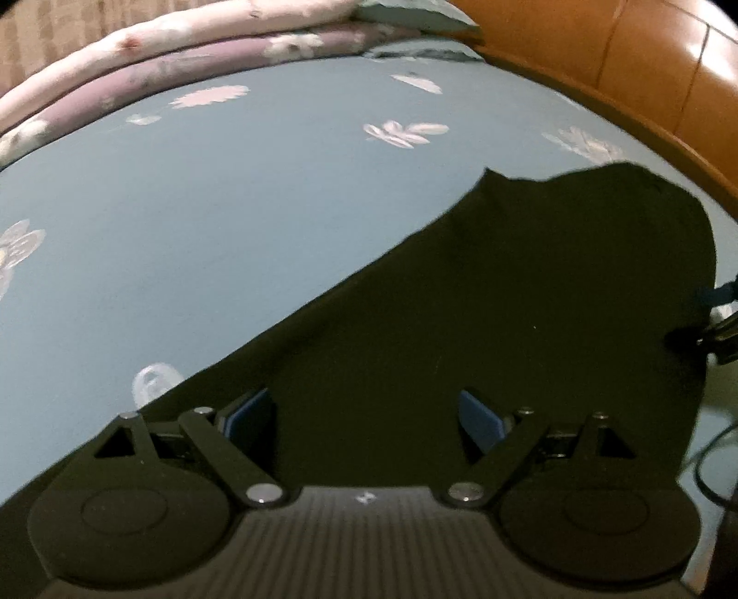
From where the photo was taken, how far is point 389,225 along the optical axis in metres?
0.263

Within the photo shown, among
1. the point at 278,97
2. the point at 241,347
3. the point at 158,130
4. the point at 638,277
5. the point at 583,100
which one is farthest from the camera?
the point at 583,100

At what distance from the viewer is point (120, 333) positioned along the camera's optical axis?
7.22 inches

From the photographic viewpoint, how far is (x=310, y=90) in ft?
1.663

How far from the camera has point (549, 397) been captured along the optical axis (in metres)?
0.167

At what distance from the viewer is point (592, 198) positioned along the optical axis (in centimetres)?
29.5

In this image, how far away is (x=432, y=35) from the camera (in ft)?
2.739

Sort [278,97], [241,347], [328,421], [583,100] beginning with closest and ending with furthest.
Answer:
[328,421] → [241,347] → [278,97] → [583,100]

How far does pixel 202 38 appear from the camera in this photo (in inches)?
22.29

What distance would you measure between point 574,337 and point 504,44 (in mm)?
1127

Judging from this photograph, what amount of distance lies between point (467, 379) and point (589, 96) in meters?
0.966

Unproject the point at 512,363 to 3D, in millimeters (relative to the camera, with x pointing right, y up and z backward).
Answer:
(84, -31, -180)

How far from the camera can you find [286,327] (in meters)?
0.184

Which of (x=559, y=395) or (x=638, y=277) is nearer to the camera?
(x=559, y=395)

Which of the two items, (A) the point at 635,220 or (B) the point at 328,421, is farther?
(A) the point at 635,220

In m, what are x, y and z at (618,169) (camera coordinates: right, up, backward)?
(0.328, 0.179, -0.324)

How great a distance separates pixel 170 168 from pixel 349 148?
20.5cm

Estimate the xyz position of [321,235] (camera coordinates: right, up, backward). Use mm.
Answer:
(-31, 54, -251)

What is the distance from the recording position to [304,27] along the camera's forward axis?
680 mm

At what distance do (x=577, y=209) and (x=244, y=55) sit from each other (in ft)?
2.659

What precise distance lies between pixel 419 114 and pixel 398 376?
42.3 centimetres

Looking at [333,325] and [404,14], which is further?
[404,14]

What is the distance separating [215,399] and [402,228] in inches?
7.25
